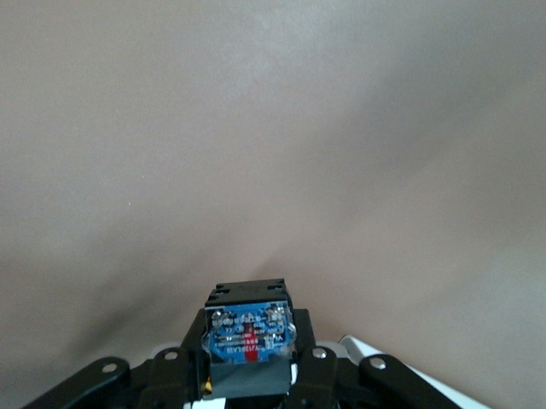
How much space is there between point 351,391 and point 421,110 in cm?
30.8

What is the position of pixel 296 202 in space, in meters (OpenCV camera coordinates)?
(0.022, -0.004, 0.335)

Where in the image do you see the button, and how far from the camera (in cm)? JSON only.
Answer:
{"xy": [247, 333], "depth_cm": 12.8}

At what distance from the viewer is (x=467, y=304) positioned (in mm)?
392

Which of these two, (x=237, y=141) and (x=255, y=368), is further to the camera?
(x=237, y=141)

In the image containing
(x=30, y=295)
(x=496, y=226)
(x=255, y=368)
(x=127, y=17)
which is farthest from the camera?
(x=496, y=226)

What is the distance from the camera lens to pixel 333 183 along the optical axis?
0.337 m

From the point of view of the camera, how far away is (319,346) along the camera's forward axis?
4.79 inches

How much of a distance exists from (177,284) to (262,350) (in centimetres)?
22.7

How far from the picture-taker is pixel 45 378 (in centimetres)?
33.1

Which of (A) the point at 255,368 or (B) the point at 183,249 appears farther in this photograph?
(B) the point at 183,249

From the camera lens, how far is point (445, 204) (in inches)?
14.25

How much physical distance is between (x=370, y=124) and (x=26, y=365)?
41.8 cm

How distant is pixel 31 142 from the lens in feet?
0.946

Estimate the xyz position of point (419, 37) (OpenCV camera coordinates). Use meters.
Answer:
(0.142, -0.167, 0.322)

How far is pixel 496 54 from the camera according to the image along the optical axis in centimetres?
33.8

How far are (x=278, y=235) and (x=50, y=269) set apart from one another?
22.1 cm

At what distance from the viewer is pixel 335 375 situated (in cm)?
10.6
